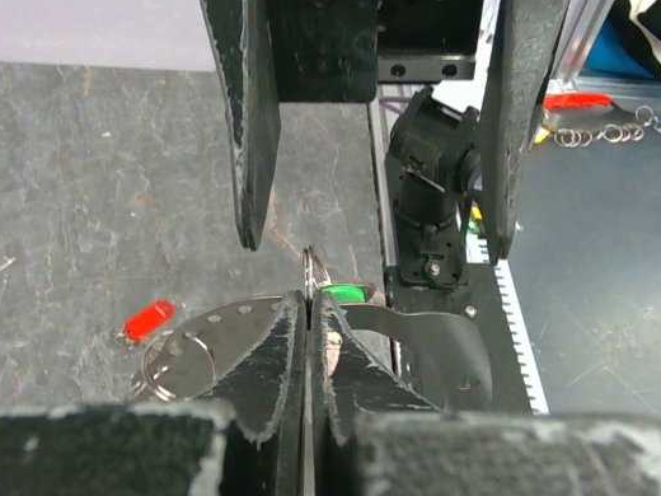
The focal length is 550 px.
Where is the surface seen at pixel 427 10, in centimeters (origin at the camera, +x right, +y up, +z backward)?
(3.3, 8.1, -18.6)

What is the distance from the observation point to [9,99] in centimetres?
68.9

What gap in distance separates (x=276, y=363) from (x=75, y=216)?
54.8 cm

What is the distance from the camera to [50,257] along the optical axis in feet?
1.77

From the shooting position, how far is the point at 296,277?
54.9cm

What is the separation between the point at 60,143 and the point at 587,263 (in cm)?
61.6

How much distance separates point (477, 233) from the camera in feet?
2.01

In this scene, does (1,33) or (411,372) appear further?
(1,33)

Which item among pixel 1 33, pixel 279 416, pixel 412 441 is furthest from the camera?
pixel 1 33

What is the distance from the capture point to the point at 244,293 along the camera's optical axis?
0.53 m

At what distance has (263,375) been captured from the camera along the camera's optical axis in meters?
0.09

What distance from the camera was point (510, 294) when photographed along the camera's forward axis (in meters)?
0.56

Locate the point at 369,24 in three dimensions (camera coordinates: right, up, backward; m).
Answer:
(0.013, 0.075, -0.184)

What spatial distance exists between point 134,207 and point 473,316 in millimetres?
370

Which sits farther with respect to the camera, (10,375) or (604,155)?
(604,155)

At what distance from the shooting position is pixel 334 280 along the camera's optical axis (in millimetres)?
552

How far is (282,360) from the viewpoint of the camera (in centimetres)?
9.7

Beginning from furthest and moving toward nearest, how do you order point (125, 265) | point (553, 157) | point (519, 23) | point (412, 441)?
1. point (553, 157)
2. point (125, 265)
3. point (519, 23)
4. point (412, 441)

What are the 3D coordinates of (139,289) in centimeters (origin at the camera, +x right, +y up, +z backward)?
(-18.4, -4.0, -52.4)

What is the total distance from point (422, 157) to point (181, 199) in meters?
0.27

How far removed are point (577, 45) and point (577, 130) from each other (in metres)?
0.14

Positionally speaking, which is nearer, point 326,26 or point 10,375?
point 326,26

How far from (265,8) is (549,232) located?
517 mm
